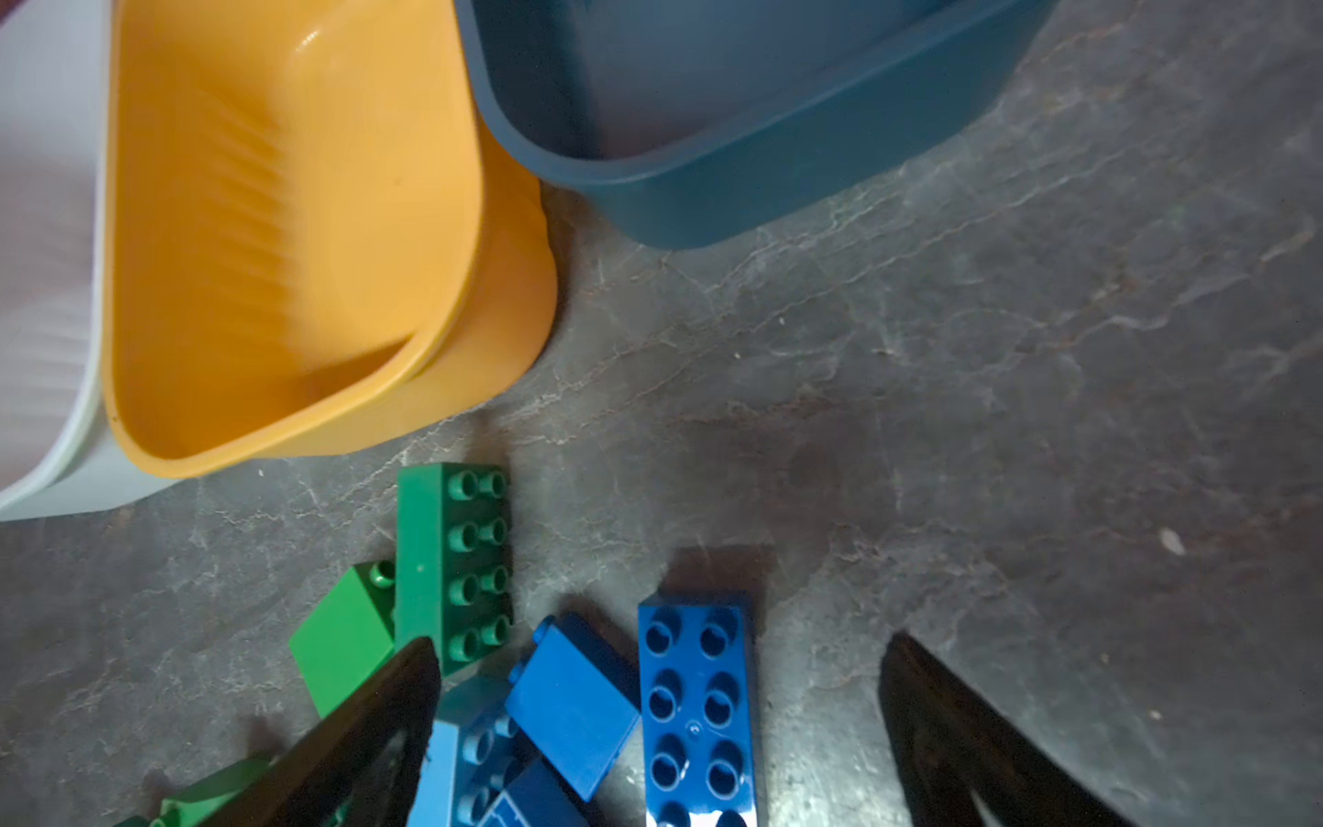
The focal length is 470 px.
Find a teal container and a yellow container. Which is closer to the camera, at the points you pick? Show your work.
Teal container: at (663, 116), depth ≈ 17.7 cm
Yellow container: at (333, 271), depth ≈ 22.4 cm
Compare the depths: 17.7 < 22.4
Closer to the camera: teal container
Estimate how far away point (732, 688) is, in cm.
13.1
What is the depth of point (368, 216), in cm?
22.2
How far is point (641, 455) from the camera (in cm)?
16.7
